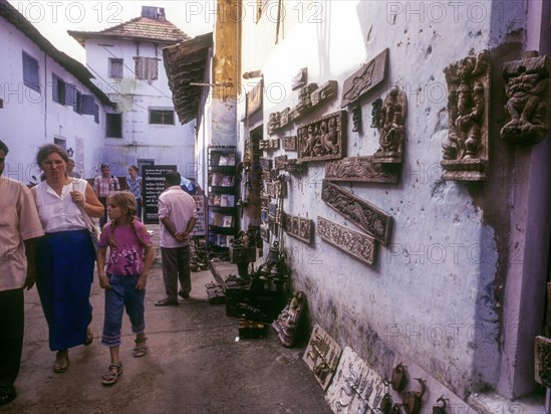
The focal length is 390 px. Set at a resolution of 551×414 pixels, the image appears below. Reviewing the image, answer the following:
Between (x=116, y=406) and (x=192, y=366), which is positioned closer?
(x=116, y=406)

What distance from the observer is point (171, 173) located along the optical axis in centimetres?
540

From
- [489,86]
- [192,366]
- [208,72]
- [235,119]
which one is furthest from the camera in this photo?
[208,72]

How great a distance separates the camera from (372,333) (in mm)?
2835

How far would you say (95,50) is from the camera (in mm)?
22968

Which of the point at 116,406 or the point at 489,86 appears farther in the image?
the point at 116,406

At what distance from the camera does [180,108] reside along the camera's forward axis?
625 inches

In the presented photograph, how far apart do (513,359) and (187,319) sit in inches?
150

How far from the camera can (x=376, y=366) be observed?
2766 millimetres

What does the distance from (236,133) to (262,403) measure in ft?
23.0

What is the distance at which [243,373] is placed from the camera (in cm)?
349

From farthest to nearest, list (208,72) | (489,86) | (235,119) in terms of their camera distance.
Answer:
(208,72)
(235,119)
(489,86)

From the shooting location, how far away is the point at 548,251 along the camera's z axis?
177 centimetres

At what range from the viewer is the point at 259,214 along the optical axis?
753 cm

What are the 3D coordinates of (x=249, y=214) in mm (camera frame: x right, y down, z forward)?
(-503, 146, 7650)

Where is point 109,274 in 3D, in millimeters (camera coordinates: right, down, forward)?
(-1434, 587, 3448)

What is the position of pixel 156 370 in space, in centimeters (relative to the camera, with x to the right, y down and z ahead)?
(-106, 146, 354)

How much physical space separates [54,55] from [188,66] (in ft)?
18.8

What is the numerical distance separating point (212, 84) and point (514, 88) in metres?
7.34

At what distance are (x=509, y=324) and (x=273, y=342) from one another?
2744 millimetres

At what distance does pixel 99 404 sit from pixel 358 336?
2.03 metres

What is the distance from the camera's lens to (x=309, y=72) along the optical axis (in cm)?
424
